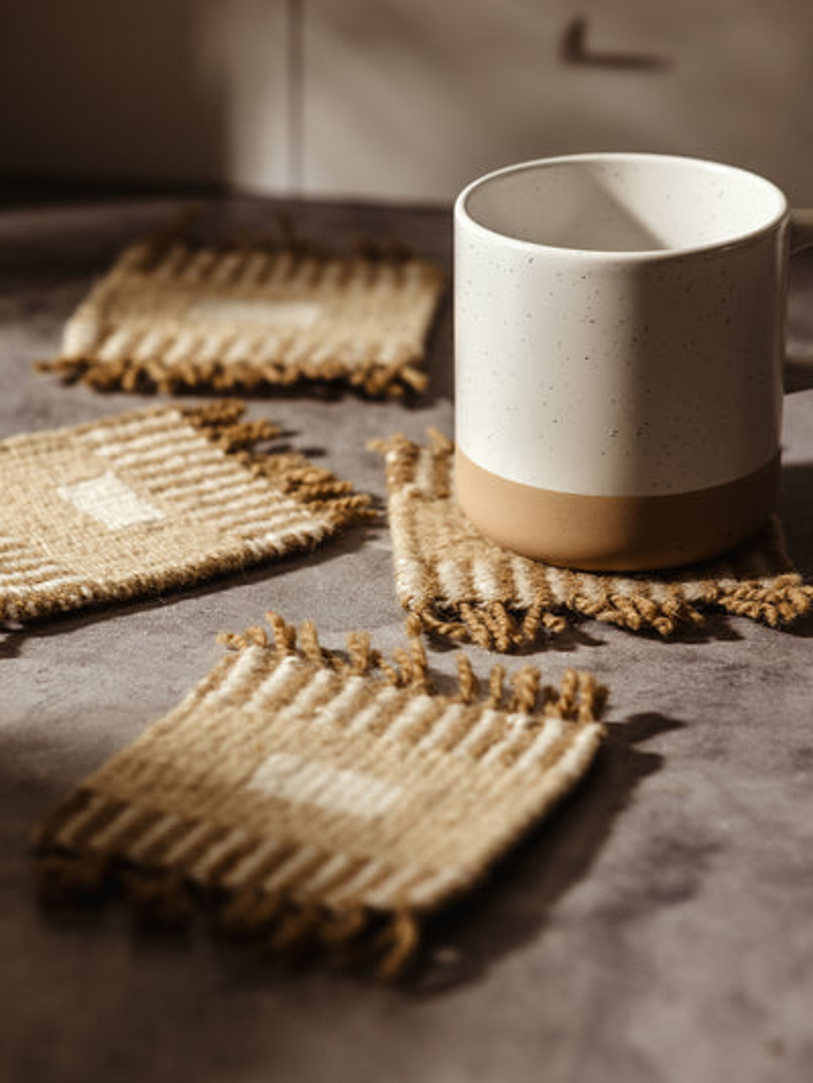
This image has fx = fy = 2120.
Euclidean the tan base of mug located at (614,519)–the fringed coaster located at (322,793): 11.8 centimeters
depth diff the spot at (807,533) - the fringed coaster located at (322,793): 11.5 centimeters
viewer distance to the mug rim located at (620,252): 56.2 centimeters
